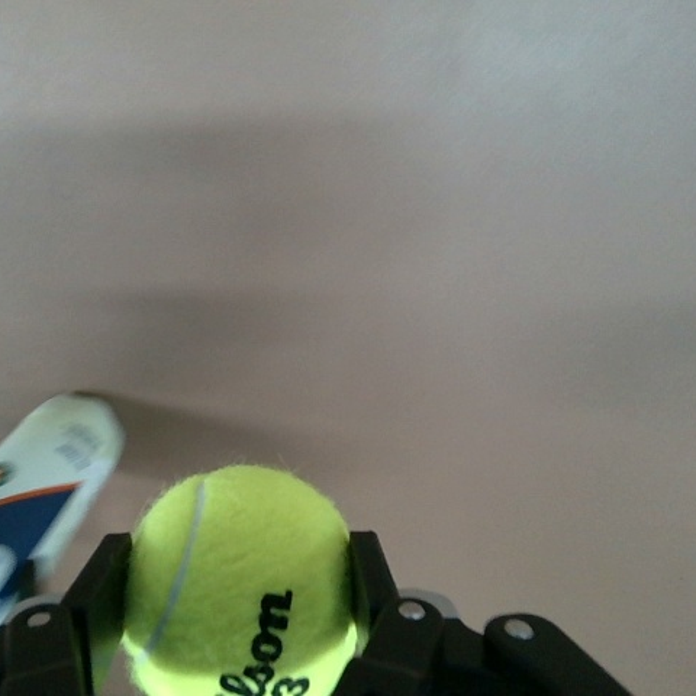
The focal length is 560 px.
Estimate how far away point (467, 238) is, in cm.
34.3
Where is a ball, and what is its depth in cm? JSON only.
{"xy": [239, 577], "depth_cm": 12.3}
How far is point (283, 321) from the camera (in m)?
0.383
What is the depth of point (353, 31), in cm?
30.8
